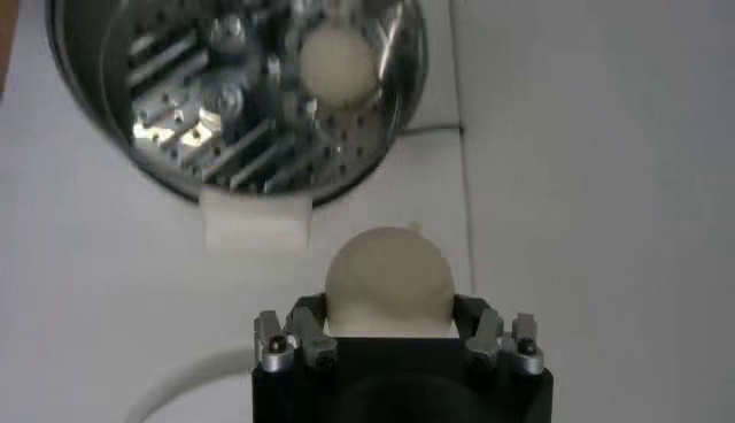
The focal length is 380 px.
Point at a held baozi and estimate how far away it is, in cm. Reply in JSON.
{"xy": [388, 284], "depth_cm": 21.5}
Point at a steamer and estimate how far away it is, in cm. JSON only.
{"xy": [172, 105], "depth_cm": 35.0}
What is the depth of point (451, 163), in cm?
57.2
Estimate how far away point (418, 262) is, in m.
0.22
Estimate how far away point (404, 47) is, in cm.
35.4
